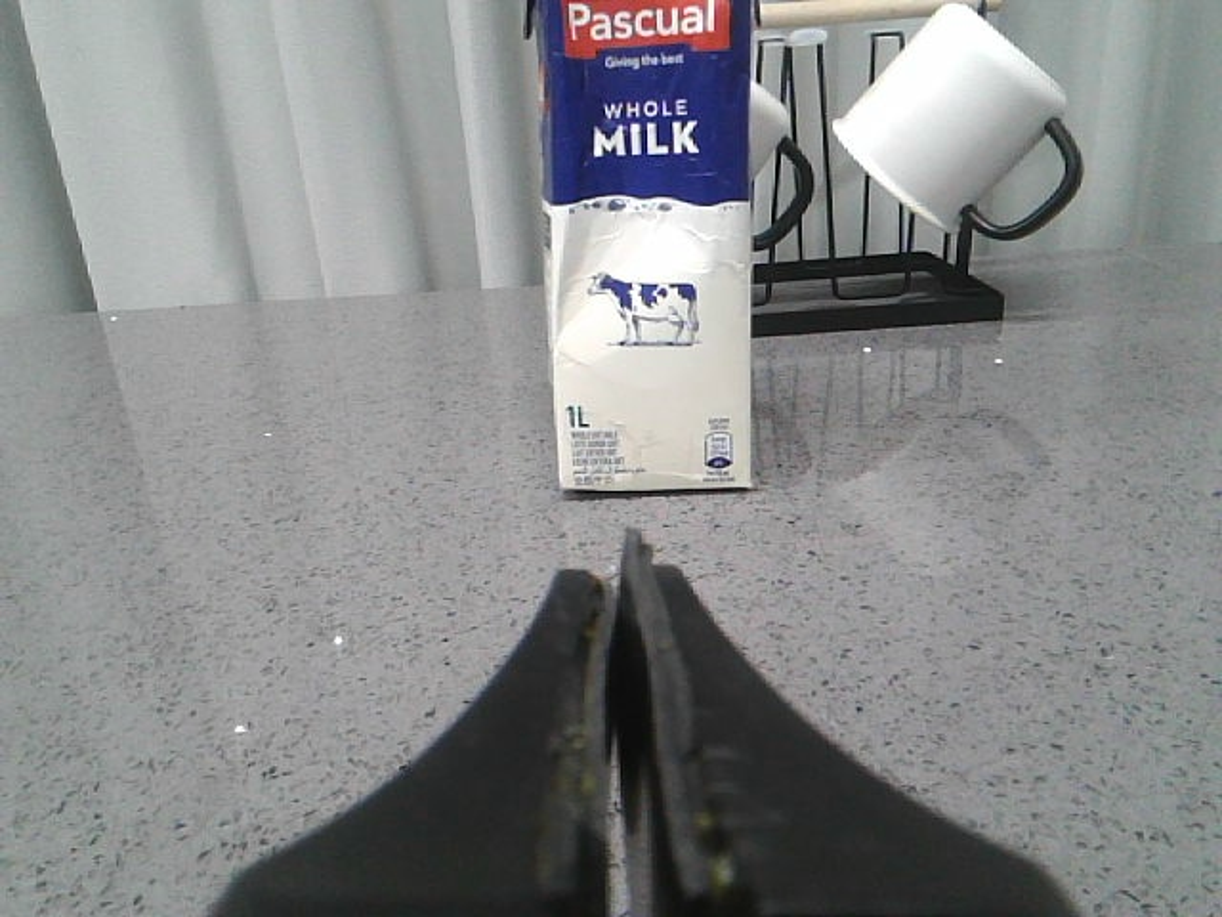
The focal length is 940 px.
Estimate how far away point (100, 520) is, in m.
0.378
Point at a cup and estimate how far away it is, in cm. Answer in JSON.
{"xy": [961, 106], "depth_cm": 48.1}
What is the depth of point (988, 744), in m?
0.230
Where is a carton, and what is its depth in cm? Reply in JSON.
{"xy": [642, 77], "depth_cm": 30.9}
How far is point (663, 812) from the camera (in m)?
0.068
